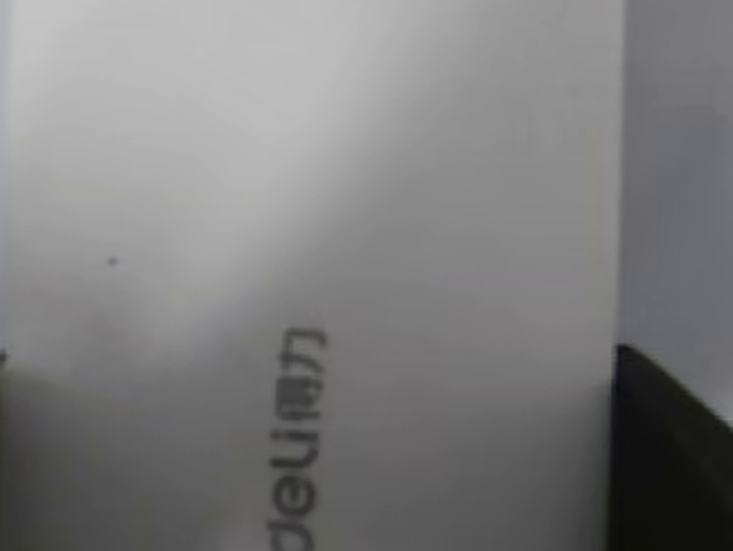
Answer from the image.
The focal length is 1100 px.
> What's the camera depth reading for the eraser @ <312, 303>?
10.7cm
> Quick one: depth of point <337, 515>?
11.0cm
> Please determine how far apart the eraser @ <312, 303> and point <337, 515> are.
2.1cm
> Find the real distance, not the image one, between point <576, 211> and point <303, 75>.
3.0cm
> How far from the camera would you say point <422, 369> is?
10.8cm
